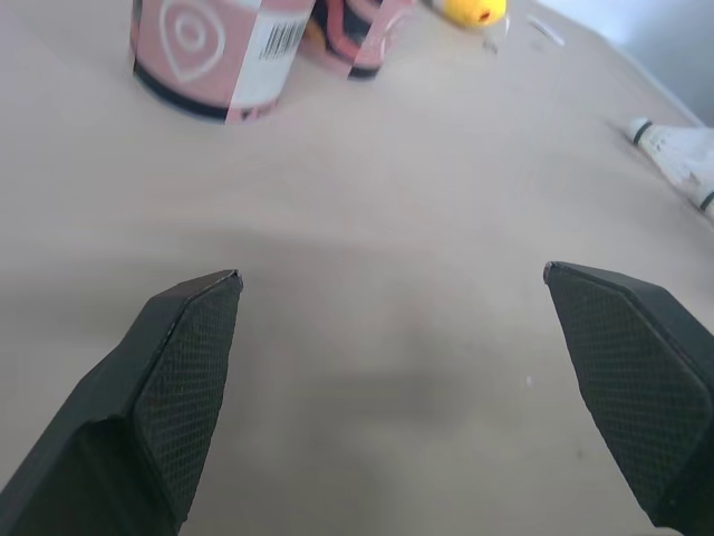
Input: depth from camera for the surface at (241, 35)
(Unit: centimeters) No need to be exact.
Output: It's about 16 centimeters away.
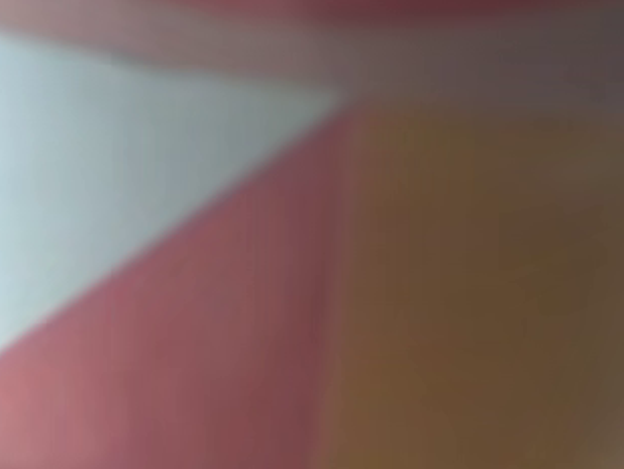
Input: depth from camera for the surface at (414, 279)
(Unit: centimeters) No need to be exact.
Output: It's about 4 centimeters away.
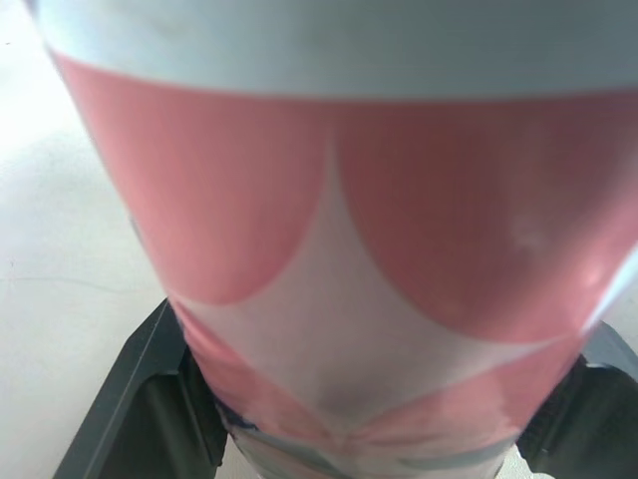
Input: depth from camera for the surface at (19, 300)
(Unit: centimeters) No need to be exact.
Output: It's about 12 centimeters away.
